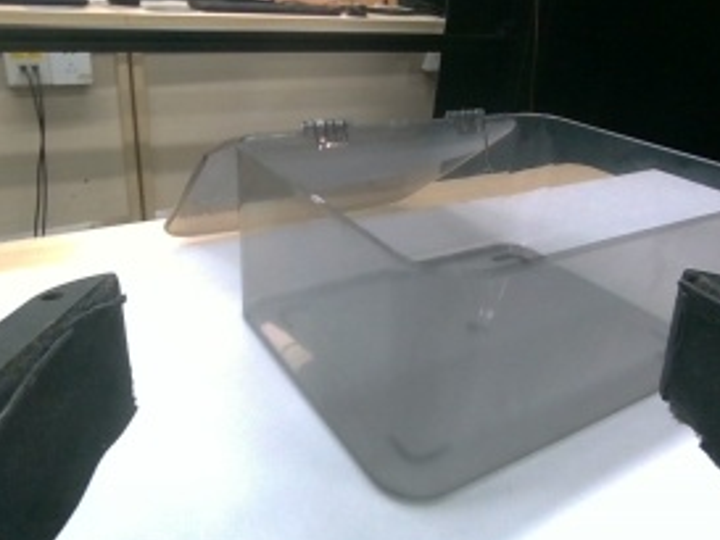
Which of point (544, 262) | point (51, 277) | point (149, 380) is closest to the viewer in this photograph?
point (544, 262)

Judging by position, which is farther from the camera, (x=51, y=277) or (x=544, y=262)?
(x=51, y=277)

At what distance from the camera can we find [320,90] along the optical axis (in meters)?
1.637

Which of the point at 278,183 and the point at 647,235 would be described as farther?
the point at 278,183

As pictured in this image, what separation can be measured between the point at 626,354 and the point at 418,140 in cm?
17.4

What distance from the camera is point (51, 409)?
6.9cm

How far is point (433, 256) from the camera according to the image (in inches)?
16.00

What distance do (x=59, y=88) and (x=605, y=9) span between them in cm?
125.5

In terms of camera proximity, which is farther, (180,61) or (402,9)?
(402,9)

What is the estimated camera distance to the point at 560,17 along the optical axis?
4.471 ft

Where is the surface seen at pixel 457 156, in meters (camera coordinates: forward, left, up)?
(0.376, -0.064, 0.074)

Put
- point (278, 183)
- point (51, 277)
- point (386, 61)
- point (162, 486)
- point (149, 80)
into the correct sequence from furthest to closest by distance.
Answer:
point (386, 61) → point (149, 80) → point (51, 277) → point (278, 183) → point (162, 486)

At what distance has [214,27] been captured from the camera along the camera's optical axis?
3.412 feet

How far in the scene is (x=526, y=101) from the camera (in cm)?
142.6

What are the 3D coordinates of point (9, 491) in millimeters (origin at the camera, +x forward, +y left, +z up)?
(62, 39, -24)

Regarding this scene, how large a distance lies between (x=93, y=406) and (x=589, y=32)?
1.533 meters

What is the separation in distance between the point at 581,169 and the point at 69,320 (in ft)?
1.173

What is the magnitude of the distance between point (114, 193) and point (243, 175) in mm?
1301

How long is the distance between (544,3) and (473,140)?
1.159 m

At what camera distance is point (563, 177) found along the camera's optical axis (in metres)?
0.388

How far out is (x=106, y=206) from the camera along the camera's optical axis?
1.432 meters

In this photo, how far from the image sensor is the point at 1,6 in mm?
1245

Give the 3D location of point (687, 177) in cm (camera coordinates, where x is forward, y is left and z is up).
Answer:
(31.4, -17.7, 5.0)
